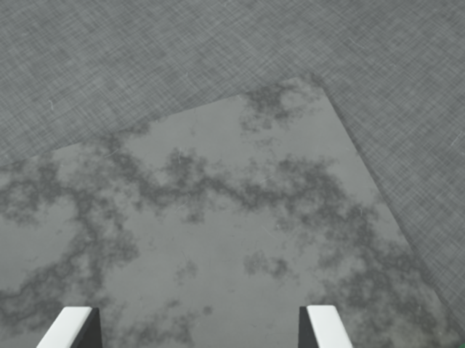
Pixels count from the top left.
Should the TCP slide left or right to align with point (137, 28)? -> Left.
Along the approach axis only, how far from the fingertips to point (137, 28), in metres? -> ~0.179 m.
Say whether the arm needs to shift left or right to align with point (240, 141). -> Right.
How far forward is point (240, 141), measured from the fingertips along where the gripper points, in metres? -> ~0.128 m.
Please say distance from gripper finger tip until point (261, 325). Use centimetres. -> ~8.4 cm.
